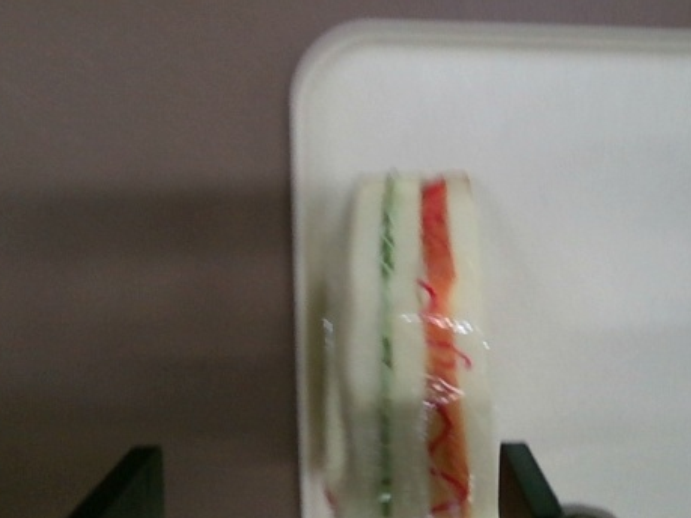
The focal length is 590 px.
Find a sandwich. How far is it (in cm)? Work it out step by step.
Location: (411, 368)
Endpoints: (327, 384), (489, 369)
Apparent size = sqrt((489 - 327)**2 + (384 - 369)**2) = 163 px
Real size ~ 5.4 cm
Depth = focal length * real size / apparent size = 590 * 5.4 / 163 = 19.5 cm
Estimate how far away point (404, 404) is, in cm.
18.1
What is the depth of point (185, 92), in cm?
24.8
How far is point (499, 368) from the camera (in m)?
0.276
